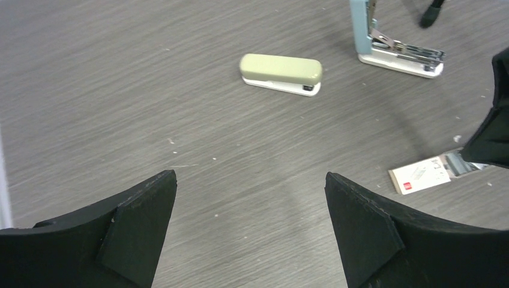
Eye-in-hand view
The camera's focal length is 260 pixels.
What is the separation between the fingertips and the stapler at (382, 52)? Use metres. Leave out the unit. 0.279
